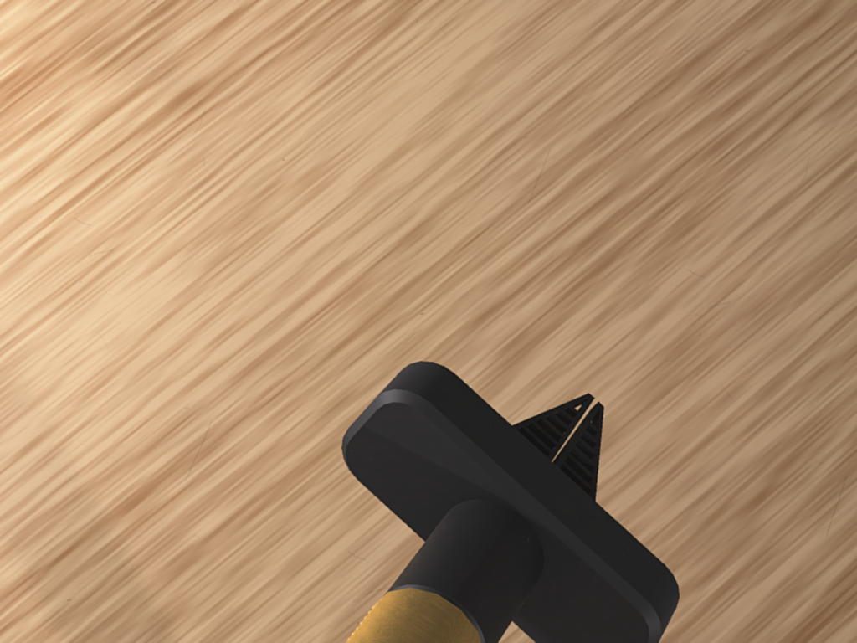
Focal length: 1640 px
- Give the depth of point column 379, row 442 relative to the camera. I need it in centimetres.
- around 61.5 cm
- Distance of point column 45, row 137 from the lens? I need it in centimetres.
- around 92.5 cm
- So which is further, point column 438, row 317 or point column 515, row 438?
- point column 438, row 317
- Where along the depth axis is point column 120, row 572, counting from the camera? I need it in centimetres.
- around 86.5 cm
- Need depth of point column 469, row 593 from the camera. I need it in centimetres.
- around 55.9 cm
